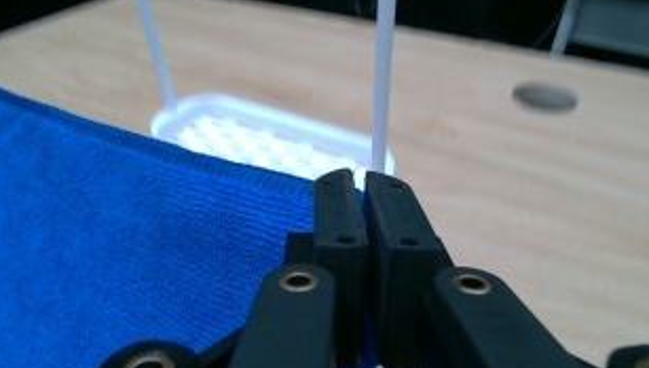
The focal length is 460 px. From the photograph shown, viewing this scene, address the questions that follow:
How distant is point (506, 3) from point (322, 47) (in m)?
1.67

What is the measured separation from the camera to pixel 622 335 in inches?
7.91

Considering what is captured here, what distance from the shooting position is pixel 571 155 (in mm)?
308

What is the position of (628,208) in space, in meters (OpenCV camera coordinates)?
(0.176, 0.014, 0.266)

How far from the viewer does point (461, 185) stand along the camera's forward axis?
0.28 meters

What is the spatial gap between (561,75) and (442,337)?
1.320 feet

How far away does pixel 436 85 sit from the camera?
1.284 ft

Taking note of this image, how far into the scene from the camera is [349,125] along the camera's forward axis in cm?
34.4

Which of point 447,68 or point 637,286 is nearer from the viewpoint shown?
point 637,286

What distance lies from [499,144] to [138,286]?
25.7cm

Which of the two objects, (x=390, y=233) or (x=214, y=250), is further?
(x=214, y=250)

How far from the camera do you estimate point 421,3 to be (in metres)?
1.98

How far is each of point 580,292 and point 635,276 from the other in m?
0.03

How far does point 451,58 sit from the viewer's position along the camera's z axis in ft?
1.42

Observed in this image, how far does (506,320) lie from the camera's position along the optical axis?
0.06 m

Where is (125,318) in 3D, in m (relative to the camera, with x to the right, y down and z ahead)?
(-0.063, 0.043, 0.144)

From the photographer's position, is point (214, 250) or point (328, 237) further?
point (214, 250)

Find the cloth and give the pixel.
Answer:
(53, 259)
